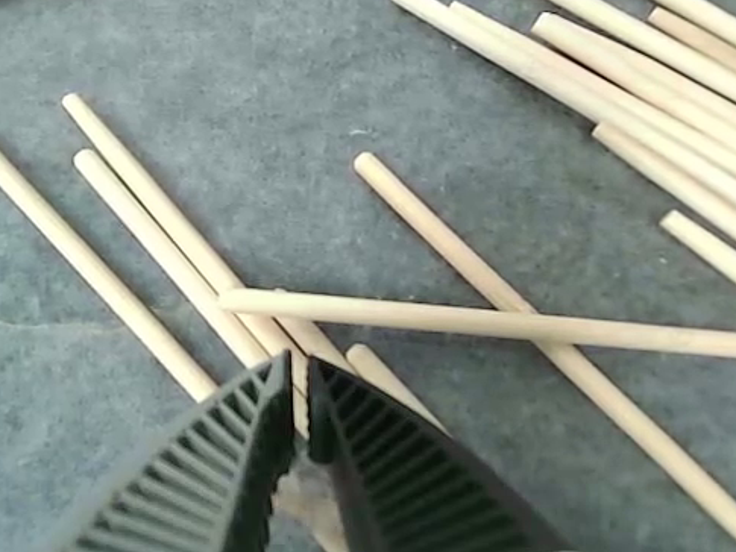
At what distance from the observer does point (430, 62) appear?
0.17m

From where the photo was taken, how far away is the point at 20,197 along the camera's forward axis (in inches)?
6.03

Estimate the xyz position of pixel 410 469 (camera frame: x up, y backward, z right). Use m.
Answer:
(-0.026, -0.093, 0.006)

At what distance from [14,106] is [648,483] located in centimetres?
16.6

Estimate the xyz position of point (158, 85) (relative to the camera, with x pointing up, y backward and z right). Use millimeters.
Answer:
(46, -164, -51)

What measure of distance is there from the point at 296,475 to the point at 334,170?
2.70 inches

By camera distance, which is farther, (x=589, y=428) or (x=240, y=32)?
(x=240, y=32)

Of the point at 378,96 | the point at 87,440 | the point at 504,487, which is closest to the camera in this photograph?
the point at 504,487

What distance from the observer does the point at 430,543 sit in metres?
0.08

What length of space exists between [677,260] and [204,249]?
4.17 inches

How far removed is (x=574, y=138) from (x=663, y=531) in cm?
8.7

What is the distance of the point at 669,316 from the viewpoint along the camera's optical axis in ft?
0.50

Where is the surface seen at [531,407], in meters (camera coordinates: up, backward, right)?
(-0.028, -0.148, 0.035)

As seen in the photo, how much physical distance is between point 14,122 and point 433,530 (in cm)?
13.8

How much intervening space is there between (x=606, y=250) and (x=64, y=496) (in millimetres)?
128

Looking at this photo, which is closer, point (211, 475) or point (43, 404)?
point (211, 475)

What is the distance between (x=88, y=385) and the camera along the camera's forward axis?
0.15 m

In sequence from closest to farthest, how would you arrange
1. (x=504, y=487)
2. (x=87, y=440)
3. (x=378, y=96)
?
(x=504, y=487) → (x=87, y=440) → (x=378, y=96)

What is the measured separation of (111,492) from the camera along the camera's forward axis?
0.09 m

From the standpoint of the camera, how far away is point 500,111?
0.16 m

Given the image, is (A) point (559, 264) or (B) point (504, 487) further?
(A) point (559, 264)

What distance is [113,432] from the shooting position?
14.4cm

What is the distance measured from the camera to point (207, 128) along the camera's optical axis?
0.530 feet
